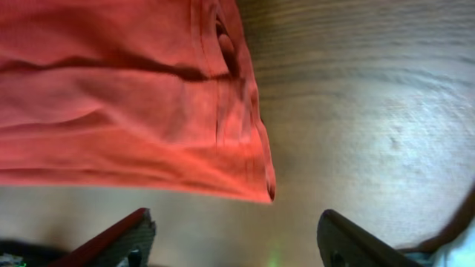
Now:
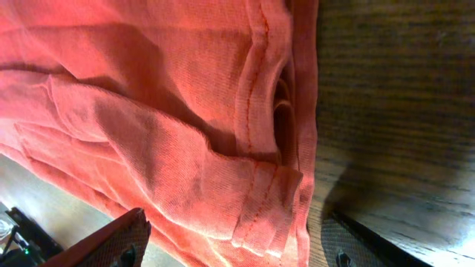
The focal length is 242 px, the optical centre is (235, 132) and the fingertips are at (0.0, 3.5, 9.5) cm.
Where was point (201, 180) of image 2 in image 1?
[183, 108]
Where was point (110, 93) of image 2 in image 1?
[86, 68]
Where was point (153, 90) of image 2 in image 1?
[123, 56]
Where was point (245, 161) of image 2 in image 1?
[210, 82]
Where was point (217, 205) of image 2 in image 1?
[200, 119]
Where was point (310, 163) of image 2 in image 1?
[251, 74]
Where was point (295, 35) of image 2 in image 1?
out of view
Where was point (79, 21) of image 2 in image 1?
[28, 12]
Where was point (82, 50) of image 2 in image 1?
[39, 39]
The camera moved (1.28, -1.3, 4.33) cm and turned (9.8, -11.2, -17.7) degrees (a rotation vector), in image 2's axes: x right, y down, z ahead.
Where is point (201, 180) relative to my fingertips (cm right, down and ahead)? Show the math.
Match in image 1: (183, 108)
Lens distortion: small
With the camera's turn undone = (183, 108) rotated by (-9.8, 11.2, 17.7) degrees = (234, 142)
Parallax in y = 142 - 180 = -38 px
Pixels from centre = 142 - 132 = 10 px
Depth = (focal length × move down - pixels from centre × move ahead) / parallax = (242 × (-1.3) - 10 × 4.33) / (-38) = (-314.6 - 43.3) / (-38) = -357.9 / (-38) = 9.4 cm
Right of the camera = (x - centre x) × depth / focal length = (201 - 235) × 9.4 / 242 = -1.3 cm
Down from the camera = (y - centre y) × depth / focal length = (180 - 132) × 9.4 / 242 = 1.9 cm
Offset = (right, down, depth) - fingertips = (-1.3, 1.9, 9.4) - (0.0, 3.5, 9.5) = (-1.3, -1.6, -0.1) cm
Would the fingertips close on that exact spot? maybe
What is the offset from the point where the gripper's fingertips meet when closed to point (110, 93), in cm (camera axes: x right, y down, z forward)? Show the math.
Match in image 1: (86, 68)
Lens distortion: small
With the camera's turn undone = (86, 68) rotated by (-9.8, 11.2, 17.7) degrees = (165, 84)
Parallax in x = 165 - 110 = 55 px
Pixels from centre = 165 - 235 = -70 px
Depth = (focal length × move right - pixels from centre × move ahead) / parallax = (242 × 1.28 - (-70) × 4.33) / 55 = (309.76 - (-303.1)) / 55 = 612.86 / 55 = 11.1 cm
Right of the camera = (x - centre x) × depth / focal length = (110 - 235) × 11.1 / 242 = -5.7 cm
Down from the camera = (y - centre y) × depth / focal length = (93 - 132) × 11.1 / 242 = -1.8 cm
Offset = (right, down, depth) - fingertips = (-5.7, -1.8, 11.1) - (0.0, 3.5, 9.5) = (-5.7, -5.3, 1.6) cm
Would the fingertips close on that exact spot? no
